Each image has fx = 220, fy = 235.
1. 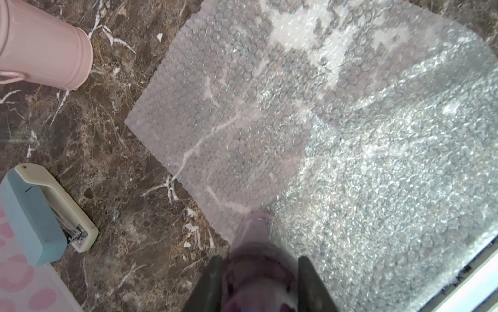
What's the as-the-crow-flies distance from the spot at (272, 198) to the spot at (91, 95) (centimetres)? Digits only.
30.1

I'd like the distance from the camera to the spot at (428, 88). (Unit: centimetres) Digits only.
20.8

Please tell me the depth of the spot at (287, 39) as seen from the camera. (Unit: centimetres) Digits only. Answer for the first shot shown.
24.7

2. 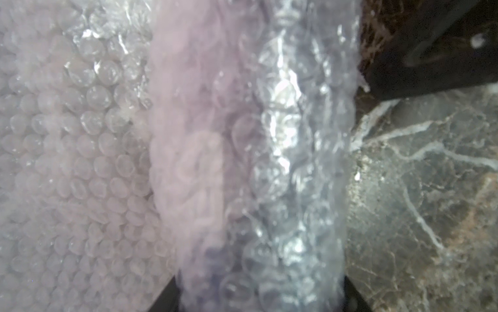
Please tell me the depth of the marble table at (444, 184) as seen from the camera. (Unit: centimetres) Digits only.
9.6

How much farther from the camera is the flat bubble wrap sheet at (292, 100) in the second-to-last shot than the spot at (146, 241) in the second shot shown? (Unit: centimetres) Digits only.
12.2

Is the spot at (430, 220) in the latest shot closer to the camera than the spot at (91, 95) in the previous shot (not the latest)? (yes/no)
yes

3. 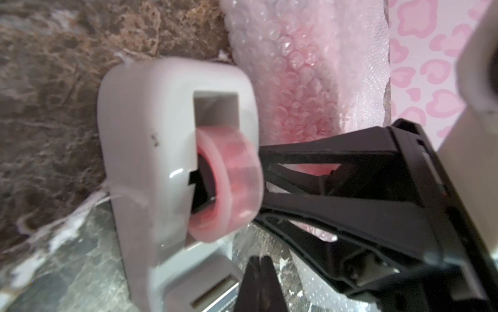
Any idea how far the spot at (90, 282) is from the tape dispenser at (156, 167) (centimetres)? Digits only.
7.4

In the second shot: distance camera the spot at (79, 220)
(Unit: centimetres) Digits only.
13.1

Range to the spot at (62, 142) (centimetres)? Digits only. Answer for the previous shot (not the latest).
12.3

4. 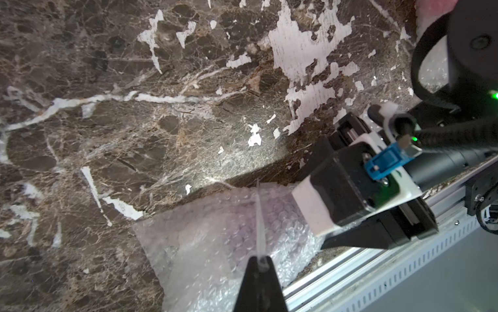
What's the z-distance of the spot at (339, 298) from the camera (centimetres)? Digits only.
33.6

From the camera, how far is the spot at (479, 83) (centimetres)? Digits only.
9.1

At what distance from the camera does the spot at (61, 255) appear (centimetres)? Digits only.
20.2

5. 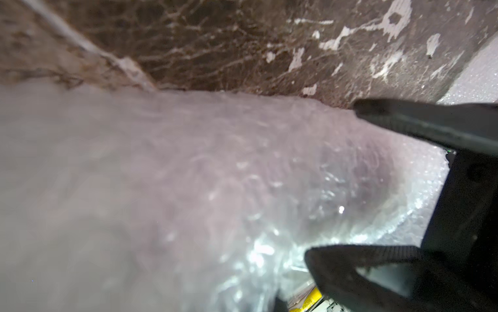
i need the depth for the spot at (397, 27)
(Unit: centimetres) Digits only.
12.2

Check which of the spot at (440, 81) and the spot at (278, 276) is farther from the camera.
spot at (440, 81)

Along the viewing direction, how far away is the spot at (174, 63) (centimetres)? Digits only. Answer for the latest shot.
7.7

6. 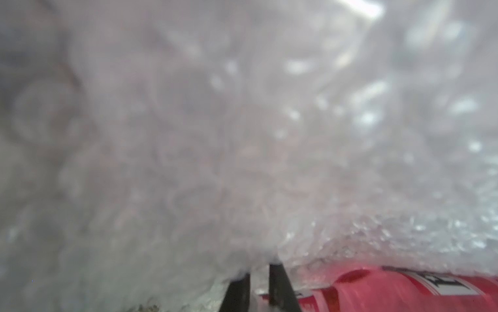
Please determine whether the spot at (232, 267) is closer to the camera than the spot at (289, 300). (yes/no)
no

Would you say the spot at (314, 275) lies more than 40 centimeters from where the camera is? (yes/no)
no

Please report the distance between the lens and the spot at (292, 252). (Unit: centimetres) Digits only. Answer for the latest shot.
14.4

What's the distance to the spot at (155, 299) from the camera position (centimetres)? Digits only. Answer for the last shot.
15.3

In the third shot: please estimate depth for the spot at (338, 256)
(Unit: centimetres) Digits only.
11.8

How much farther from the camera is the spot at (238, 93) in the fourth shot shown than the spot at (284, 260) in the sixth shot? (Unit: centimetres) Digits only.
5.8

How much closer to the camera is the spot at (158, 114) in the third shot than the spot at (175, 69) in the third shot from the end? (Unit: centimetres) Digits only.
11.1

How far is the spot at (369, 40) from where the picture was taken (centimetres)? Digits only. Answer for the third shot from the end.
22.6

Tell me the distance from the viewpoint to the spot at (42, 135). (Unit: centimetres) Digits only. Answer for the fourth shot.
17.2

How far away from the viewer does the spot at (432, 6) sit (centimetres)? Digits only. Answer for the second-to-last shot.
12.5

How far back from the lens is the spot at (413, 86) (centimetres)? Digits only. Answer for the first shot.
21.2

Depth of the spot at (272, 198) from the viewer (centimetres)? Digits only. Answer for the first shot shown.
25.9

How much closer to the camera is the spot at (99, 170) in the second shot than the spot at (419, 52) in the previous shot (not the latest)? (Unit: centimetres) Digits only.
2.8

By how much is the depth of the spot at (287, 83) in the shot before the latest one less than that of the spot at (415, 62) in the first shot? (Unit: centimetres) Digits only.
10.2

